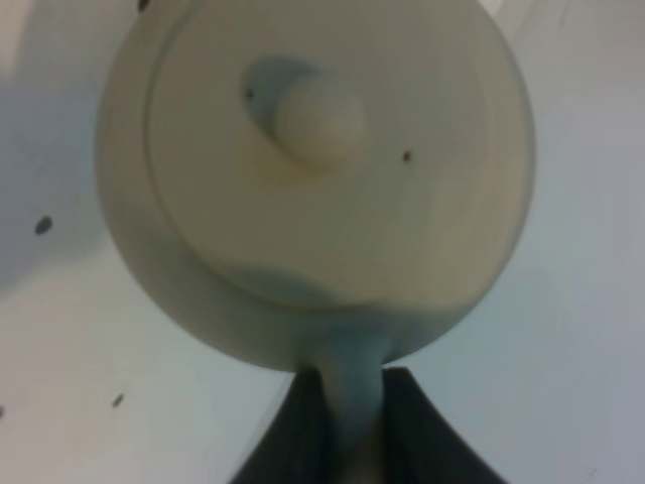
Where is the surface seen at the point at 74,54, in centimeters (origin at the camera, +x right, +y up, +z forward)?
(-7.4, 5.5, 18.2)

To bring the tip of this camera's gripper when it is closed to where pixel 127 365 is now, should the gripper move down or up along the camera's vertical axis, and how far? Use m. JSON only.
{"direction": "down", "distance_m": 0.028}

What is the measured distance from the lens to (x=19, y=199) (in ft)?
0.630

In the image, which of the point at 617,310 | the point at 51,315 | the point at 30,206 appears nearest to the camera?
the point at 30,206

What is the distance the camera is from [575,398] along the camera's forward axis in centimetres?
48.1

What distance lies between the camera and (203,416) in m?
0.394

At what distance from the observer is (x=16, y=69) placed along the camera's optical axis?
0.556ft

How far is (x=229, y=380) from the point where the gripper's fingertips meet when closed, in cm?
29.2

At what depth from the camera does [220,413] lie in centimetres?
41.5

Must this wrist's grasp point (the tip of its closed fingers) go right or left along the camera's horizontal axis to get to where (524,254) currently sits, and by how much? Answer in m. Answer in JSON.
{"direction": "right", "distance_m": 0.142}

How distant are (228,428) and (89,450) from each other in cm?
15.1

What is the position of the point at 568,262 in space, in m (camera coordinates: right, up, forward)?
(0.179, -0.014, 0.454)

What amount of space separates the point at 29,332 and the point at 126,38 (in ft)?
0.366

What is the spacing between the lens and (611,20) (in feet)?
1.423

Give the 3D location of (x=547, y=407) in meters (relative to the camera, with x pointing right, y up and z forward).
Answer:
(0.173, -0.128, 0.483)

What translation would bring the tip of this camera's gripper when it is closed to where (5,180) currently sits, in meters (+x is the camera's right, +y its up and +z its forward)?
(-0.098, 0.048, 0.064)

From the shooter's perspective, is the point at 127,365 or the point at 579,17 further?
the point at 579,17

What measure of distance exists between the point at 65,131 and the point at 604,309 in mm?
406

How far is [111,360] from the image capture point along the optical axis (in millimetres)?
278

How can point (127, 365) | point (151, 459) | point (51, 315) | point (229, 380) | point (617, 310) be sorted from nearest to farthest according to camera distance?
point (51, 315) < point (127, 365) < point (151, 459) < point (229, 380) < point (617, 310)

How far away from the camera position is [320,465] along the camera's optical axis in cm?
9.4

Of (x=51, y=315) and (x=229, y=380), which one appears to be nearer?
(x=51, y=315)

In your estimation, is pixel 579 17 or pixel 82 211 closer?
pixel 82 211

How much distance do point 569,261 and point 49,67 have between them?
0.384m

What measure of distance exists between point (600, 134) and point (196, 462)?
0.363 meters

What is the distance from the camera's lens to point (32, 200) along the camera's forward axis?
196 millimetres

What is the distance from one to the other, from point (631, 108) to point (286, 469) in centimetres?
43.8
